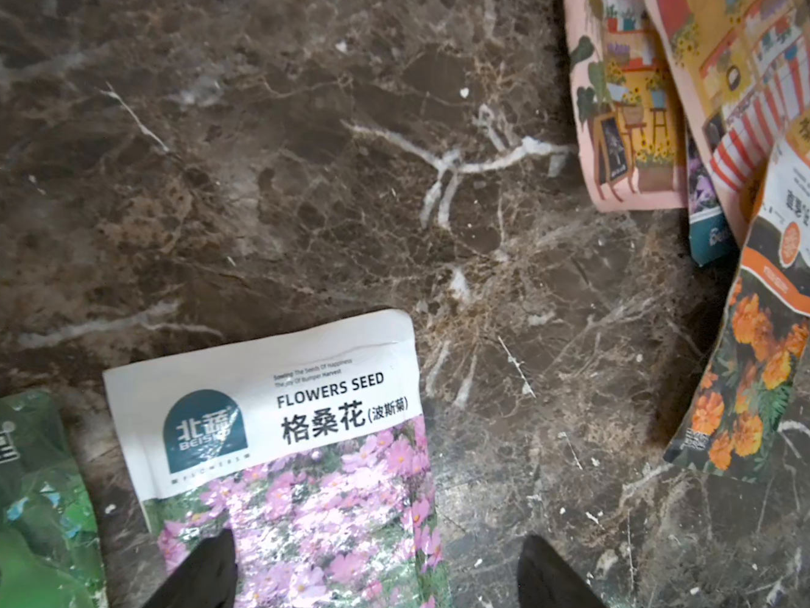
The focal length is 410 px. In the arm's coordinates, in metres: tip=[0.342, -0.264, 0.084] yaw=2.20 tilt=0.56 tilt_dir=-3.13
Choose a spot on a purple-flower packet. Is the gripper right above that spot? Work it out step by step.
Purple-flower packet: at (273, 434)
Spot straight below the gripper: (312, 466)
Error right in the picture ≈ -0.016 m
Error up in the picture ≈ 0.013 m
Picture right, in the arm's axes = (cos(yaw), sin(yaw)) = (cos(2.20), sin(2.20)) = (-0.589, 0.808)
Picture up, in the arm's axes = (-sin(yaw), cos(yaw)) = (-0.808, -0.589)
Move = error right * picture right + error up * picture up = -0.016 * (-0.589, 0.808) + 0.013 * (-0.808, -0.589) = (-0.001, -0.021) m
New position = tip + move = (0.342, -0.264) + (-0.001, -0.021) = (0.341, -0.285) m
Length of the move = sqrt((-0.001)^2 + (-0.021)^2) = 0.021 m
Lined up (within 0.02 m)? 0.021 >= 0.02, so no
